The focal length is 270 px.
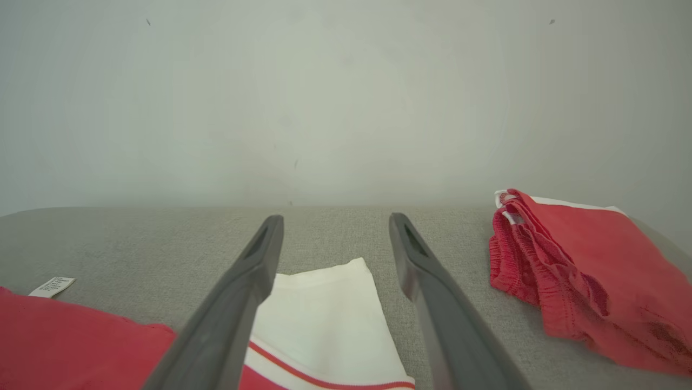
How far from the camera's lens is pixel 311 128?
0.449 metres

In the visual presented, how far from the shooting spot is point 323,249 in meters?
0.291

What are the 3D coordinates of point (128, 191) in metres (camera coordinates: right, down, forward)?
(-0.479, -0.051, 0.572)

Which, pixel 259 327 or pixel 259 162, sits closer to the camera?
pixel 259 327

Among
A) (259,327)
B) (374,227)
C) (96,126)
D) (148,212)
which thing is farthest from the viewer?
(96,126)

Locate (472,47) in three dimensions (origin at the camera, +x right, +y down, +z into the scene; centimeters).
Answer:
(17.4, -23.0, 36.0)

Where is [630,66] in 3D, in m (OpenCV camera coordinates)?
(0.396, -0.206, 0.345)

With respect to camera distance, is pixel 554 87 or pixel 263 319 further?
pixel 554 87

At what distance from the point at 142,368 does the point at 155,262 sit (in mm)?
135

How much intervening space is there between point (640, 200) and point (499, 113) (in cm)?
32.2

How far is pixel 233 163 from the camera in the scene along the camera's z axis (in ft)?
1.654

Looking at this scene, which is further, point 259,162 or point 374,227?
point 259,162

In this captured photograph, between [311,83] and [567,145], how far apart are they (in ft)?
1.374

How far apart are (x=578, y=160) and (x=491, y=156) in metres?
0.141

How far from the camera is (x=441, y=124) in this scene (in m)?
0.421

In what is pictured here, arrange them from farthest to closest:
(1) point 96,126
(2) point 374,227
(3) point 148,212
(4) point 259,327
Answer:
1. (1) point 96,126
2. (3) point 148,212
3. (2) point 374,227
4. (4) point 259,327

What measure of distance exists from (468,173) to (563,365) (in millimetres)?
340

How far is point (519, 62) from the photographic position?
363 millimetres

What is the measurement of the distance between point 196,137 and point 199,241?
0.257 metres

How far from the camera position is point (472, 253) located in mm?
271

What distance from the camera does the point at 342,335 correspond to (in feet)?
0.679

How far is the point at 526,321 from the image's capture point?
20.6cm

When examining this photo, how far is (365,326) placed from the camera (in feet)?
0.695
